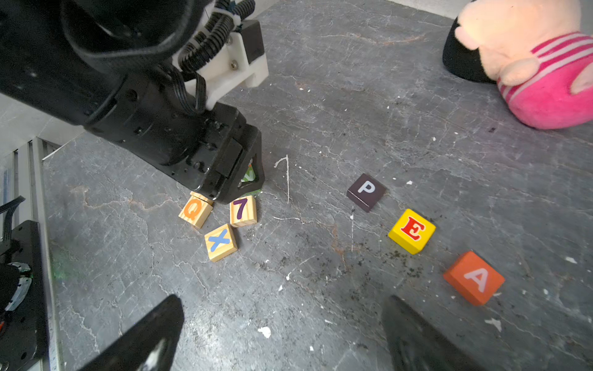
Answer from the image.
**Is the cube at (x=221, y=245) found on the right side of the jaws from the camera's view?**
no

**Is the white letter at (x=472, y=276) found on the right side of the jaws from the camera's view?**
yes

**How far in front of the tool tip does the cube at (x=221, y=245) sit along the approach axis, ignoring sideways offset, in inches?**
4.7 inches

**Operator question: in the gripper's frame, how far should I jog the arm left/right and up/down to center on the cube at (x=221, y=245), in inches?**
left by 2.9 inches and down by 2.9 inches

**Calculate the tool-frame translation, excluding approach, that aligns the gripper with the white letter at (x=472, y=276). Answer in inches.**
right by 6.4 inches and down by 2.3 inches

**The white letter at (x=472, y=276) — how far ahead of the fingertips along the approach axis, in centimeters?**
6.7 centimeters

